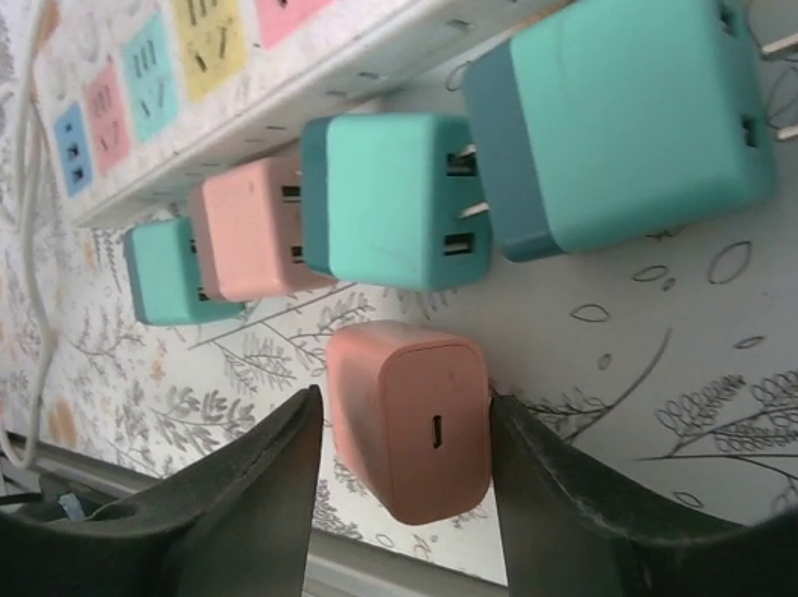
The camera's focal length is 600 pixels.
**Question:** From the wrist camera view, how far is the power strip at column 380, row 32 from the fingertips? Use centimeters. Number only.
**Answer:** 8.6

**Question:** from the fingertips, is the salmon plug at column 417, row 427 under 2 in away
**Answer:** yes

